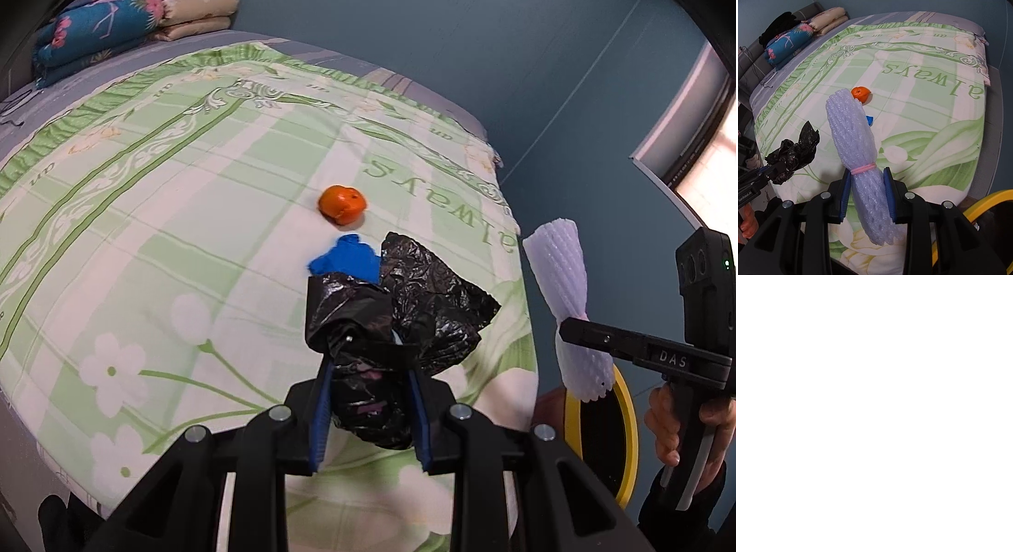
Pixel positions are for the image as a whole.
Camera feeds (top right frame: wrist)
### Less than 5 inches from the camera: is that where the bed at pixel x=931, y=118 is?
nope

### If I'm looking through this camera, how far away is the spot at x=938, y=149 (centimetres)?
~24.9 centimetres

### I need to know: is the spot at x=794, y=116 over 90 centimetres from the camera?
nope

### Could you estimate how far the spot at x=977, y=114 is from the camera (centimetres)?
~25.7 centimetres

